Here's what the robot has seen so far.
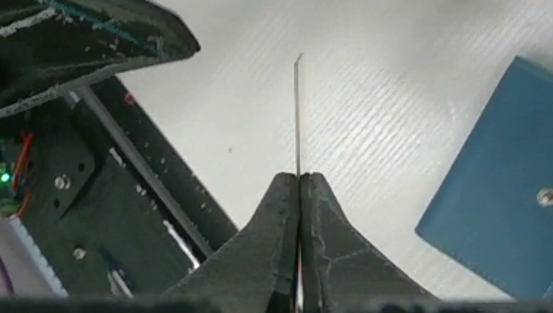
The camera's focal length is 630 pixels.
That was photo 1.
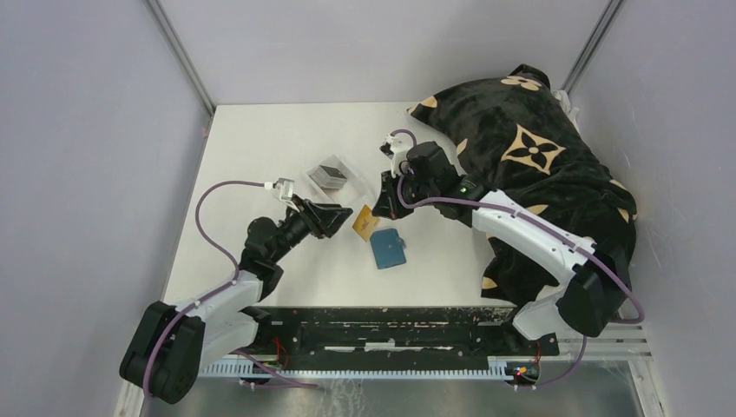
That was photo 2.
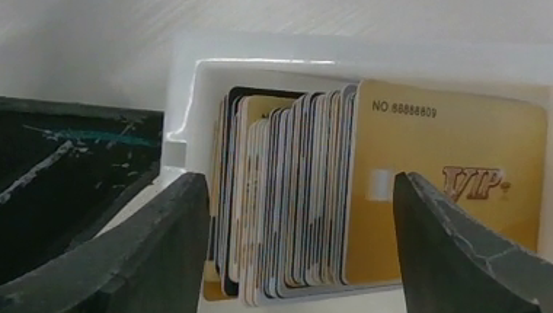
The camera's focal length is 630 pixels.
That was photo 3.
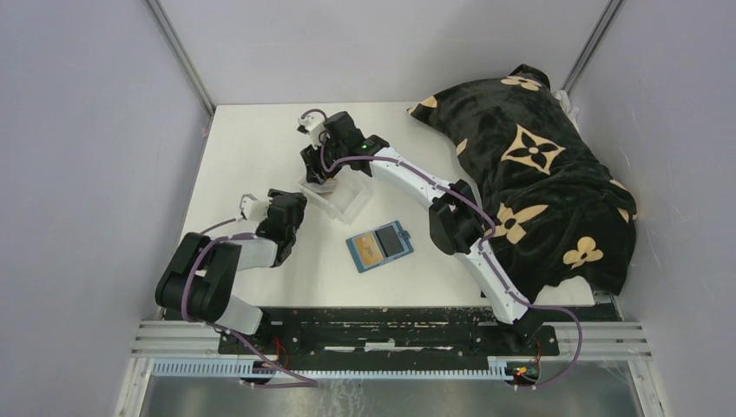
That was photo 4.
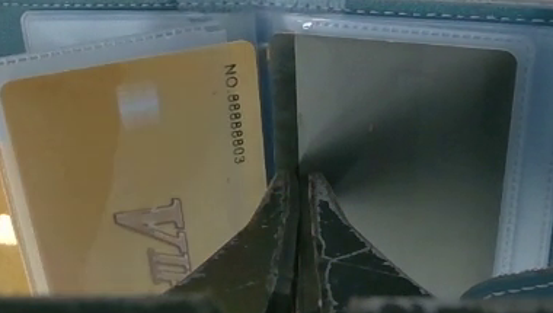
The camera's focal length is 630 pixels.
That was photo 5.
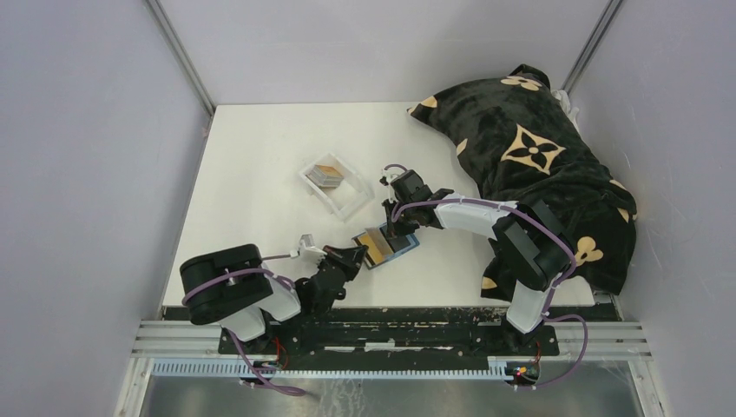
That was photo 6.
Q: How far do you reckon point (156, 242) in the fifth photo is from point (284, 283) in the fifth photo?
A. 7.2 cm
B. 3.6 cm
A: A
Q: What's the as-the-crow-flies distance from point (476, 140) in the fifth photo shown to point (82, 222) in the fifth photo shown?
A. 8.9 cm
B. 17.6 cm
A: A
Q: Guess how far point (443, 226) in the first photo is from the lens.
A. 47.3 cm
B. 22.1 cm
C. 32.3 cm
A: C
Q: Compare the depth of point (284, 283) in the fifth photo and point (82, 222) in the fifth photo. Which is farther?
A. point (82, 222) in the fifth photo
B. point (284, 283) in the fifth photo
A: A
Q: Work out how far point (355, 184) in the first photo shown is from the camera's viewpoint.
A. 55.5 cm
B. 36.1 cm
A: B
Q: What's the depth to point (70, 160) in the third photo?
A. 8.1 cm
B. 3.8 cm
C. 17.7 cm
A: C
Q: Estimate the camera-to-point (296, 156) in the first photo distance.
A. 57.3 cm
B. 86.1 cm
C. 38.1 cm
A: C
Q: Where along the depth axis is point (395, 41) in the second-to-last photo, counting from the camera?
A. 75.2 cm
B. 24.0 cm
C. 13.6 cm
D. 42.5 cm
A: C
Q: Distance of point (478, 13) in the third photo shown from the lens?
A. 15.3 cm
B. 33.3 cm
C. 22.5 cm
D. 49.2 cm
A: C
